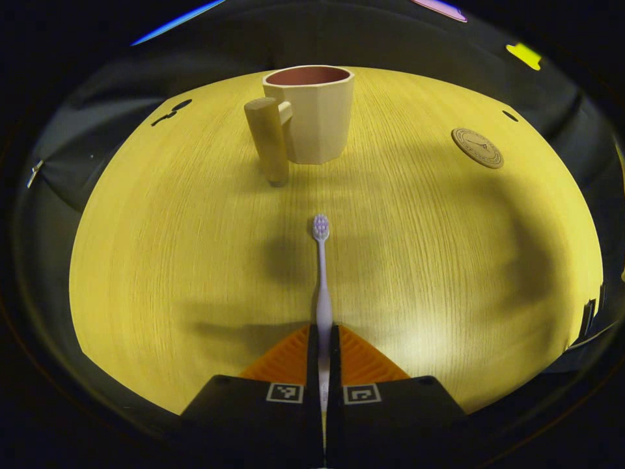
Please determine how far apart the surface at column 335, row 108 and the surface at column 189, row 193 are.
171 millimeters

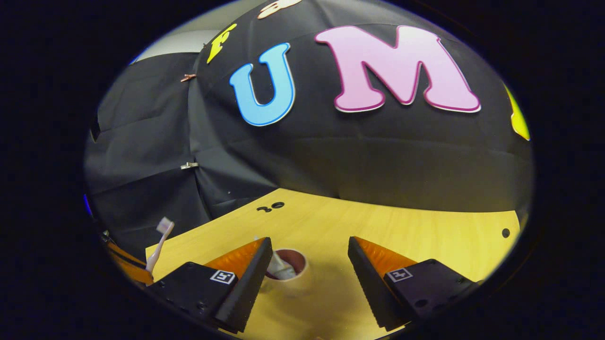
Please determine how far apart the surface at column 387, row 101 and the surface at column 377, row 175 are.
228 millimeters

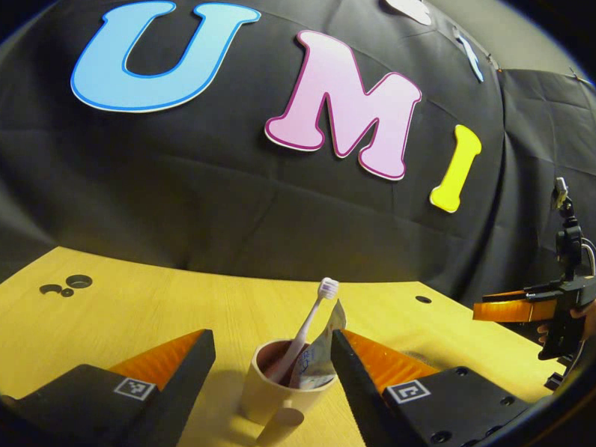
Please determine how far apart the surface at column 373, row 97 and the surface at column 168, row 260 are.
570 millimeters

